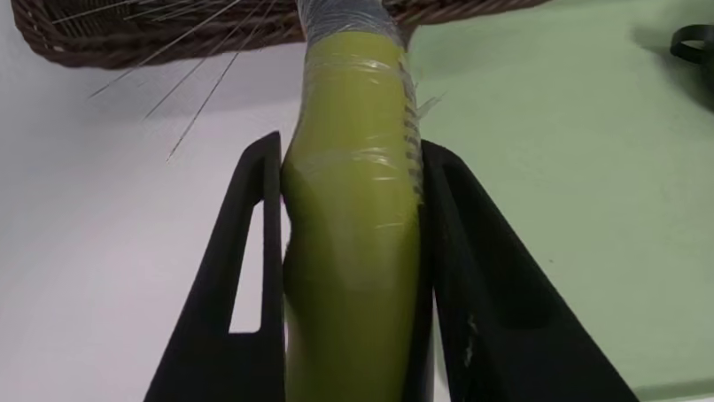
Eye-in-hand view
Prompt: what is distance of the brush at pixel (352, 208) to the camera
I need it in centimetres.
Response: 10.3 centimetres

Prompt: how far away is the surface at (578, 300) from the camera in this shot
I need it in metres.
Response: 0.385 metres

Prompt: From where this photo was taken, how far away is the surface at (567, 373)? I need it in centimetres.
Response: 7.4 centimetres

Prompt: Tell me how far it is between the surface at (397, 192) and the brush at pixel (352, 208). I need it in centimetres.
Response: 0.9 centimetres

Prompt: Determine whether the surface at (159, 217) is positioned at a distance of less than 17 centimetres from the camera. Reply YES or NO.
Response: NO

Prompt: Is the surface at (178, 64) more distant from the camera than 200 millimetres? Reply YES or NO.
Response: YES

